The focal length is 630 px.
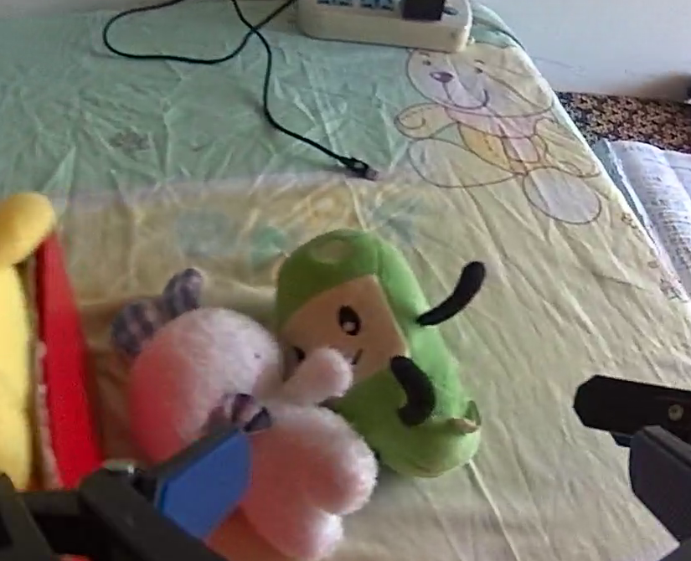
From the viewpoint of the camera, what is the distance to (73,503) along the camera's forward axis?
0.090 meters

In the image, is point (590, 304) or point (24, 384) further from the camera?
point (590, 304)

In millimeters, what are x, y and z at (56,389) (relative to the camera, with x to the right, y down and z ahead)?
(-97, 35, 189)

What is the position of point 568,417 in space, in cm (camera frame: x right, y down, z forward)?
(13.0, 8.1, 34.4)

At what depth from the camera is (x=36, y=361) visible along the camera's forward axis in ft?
0.586

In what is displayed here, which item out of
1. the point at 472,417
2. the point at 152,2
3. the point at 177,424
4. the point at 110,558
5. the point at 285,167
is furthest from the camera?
the point at 152,2

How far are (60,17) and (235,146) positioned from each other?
0.282m

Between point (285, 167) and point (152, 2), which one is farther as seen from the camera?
point (152, 2)

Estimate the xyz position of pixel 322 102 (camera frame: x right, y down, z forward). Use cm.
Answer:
(-2.2, -14.6, 50.0)

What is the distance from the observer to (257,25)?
558mm

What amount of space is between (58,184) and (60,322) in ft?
0.722

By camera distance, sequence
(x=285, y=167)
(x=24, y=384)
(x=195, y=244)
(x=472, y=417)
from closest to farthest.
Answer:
(x=24, y=384) → (x=472, y=417) → (x=195, y=244) → (x=285, y=167)

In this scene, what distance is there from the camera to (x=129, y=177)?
0.418m

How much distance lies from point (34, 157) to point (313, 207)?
0.217 metres

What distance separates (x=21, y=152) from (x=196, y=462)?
396 mm

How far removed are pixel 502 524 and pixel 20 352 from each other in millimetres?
243

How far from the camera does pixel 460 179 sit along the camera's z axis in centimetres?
46.3

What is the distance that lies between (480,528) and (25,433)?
0.227 metres

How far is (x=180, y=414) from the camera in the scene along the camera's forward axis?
0.252m

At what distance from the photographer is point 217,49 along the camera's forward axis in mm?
529

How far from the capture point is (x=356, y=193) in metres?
0.434

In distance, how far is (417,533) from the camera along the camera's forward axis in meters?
0.291

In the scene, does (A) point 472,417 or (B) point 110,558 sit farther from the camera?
(A) point 472,417
